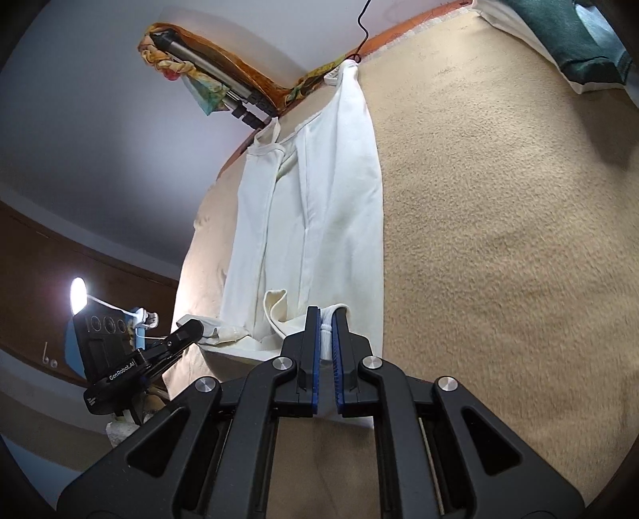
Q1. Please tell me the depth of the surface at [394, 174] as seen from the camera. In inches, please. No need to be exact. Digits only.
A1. 7

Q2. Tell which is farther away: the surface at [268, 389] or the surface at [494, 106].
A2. surface at [494, 106]

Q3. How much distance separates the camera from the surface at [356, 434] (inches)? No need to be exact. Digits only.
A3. 5

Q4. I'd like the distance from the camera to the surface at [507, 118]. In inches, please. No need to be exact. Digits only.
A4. 4

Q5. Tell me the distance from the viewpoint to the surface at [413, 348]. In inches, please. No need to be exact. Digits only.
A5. 5

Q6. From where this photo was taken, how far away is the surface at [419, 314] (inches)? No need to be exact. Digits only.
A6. 5

